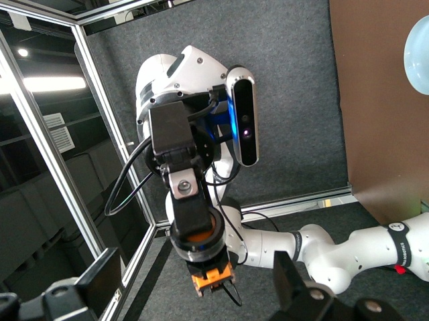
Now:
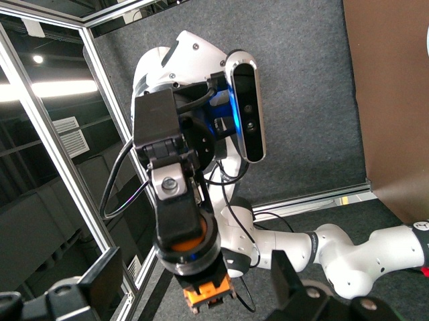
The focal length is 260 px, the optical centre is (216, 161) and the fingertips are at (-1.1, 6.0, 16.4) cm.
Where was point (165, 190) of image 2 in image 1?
[180, 191]
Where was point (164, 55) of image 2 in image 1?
[169, 65]
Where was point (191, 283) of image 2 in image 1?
[200, 269]
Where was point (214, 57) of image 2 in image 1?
[215, 70]
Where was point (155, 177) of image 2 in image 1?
[173, 180]
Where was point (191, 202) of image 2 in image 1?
[202, 202]
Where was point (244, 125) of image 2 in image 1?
[240, 132]
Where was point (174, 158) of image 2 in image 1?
[188, 163]
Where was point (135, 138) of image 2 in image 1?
[156, 146]
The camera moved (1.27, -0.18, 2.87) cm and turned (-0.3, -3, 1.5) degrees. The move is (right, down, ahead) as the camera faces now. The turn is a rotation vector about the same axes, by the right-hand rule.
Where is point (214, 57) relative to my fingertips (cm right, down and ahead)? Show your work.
In image 1: (215, 70)
Lens distortion: small
Without the rotation = (215, 70) rotated by (0.3, 3, -1.5) degrees = (226, 68)
Shift in x = 226 - 214 = 12 px
Pixels from centre = 226 - 216 = 10 px
Depth = (focal length · move right - pixels from centre · move ahead) / shift = (260 · 1.27 - 10 · 2.87) / 12 = (330.2 - 28.7) / 12 = 301.5 / 12 = 25.1 cm
Right of the camera = (x - centre x) · depth / focal length = (214 - 216) · 25.1 / 260 = -0.2 cm
Down from the camera = (y - centre y) · depth / focal length = (57 - 161) · 25.1 / 260 = -10.0 cm
Offset = (right, down, depth) - fingertips = (-0.2, -10.0, 25.1) - (-1.1, 6.0, 16.4) = (0.9, -16.0, 8.7) cm
Between the fingers? no
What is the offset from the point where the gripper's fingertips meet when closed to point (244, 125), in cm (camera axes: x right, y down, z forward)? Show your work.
In image 1: (240, 132)
Lens distortion: small
Without the rotation = (240, 132) rotated by (0.3, 3, -1.5) degrees = (253, 130)
Shift in x = 253 - 244 = 9 px, too small to triangulate
Depth by eye ≈ 24.4 cm
Right of the camera = (x - centre x) · depth / focal length = (244 - 216) · 24.4 / 260 = 2.6 cm
Down from the camera = (y - centre y) · depth / focal length = (125 - 161) · 24.4 / 260 = -3.4 cm
Offset = (right, down, depth) - fingertips = (2.6, -3.4, 24.4) - (-1.1, 6.0, 16.4) = (3.7, -9.4, 8.0) cm
Between the fingers? no
